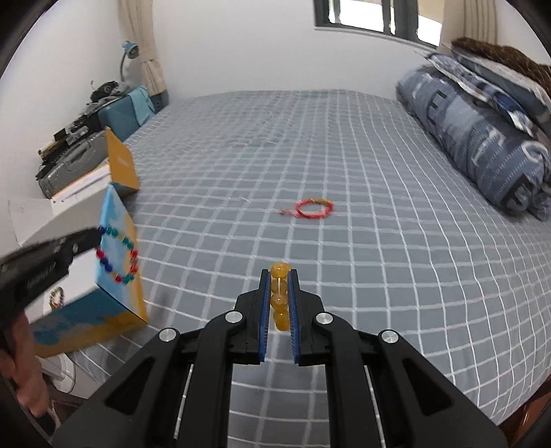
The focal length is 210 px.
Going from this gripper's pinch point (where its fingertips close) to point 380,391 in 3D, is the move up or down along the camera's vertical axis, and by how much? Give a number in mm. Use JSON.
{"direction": "down", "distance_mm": 18}

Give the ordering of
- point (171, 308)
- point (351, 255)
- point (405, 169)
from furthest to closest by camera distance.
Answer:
point (405, 169) > point (351, 255) > point (171, 308)

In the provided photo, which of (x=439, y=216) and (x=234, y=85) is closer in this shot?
(x=439, y=216)

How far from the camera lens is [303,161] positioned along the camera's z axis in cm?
54.3

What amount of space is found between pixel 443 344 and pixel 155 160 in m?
0.888

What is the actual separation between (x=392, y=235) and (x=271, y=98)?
0.931m

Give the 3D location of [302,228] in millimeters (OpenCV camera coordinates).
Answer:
(37, 6, 358)

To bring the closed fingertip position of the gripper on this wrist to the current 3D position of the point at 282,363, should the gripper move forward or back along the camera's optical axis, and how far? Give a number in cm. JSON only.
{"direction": "forward", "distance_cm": 7.7}

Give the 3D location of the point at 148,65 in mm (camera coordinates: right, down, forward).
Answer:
(-795, -955, 810)

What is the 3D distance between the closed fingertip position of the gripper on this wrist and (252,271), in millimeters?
177

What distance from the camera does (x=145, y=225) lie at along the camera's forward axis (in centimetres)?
37.9

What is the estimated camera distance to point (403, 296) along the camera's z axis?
0.253m

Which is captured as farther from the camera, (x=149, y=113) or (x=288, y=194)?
(x=149, y=113)

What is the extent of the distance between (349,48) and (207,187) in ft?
3.348

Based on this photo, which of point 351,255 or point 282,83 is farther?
point 282,83

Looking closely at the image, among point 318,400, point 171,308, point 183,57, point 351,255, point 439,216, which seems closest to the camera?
point 318,400

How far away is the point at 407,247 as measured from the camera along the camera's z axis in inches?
12.31

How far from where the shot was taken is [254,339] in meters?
0.067

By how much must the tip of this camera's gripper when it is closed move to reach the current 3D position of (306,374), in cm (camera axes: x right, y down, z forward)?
(2.7, 13.2, 6.6)

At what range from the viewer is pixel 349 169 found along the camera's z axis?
51.0cm

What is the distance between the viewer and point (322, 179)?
0.475 metres

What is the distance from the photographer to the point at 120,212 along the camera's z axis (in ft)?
0.998

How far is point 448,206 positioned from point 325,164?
0.330 m

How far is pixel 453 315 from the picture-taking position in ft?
0.707

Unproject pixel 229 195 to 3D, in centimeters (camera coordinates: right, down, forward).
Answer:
(-11.0, -6.2, 44.3)

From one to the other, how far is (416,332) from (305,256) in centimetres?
20.0

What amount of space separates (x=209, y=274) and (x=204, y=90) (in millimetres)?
1229
